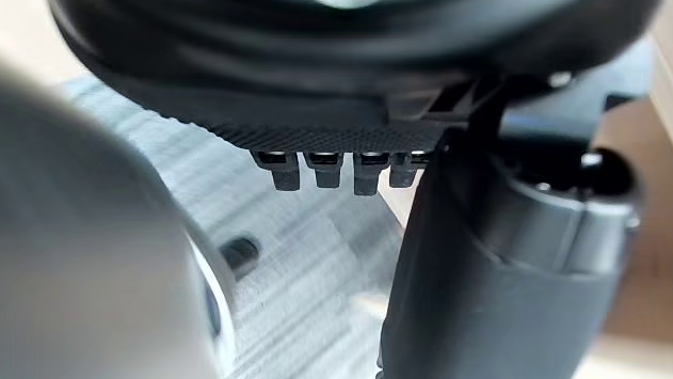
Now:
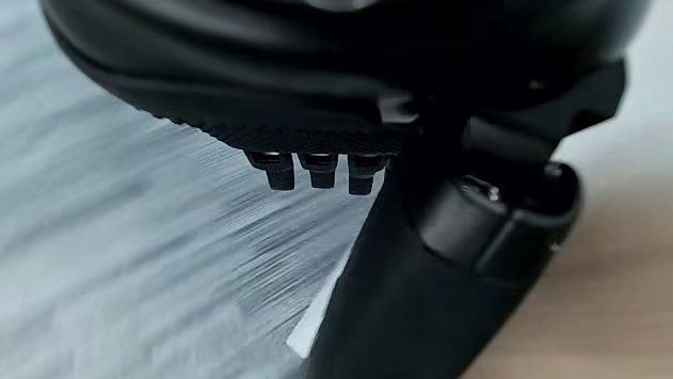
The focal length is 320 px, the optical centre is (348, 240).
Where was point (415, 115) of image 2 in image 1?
on the gripper
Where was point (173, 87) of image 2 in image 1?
on the gripper
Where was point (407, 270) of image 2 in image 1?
on the gripper
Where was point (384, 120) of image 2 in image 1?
on the gripper
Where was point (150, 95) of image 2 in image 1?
on the gripper
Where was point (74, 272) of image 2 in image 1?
out of view
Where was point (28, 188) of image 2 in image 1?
out of view
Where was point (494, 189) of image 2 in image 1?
moved
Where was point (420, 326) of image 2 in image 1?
on the gripper
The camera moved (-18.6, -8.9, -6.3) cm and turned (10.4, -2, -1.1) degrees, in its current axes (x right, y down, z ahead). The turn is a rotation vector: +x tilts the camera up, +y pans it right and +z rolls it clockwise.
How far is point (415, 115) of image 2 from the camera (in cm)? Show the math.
Match in image 1: it moves with the camera, so can't triangulate
Depth by eye ~ 5.5 cm
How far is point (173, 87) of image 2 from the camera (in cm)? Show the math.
Match in image 1: it moves with the camera, so can't triangulate
Depth by eye ~ 5.1 cm
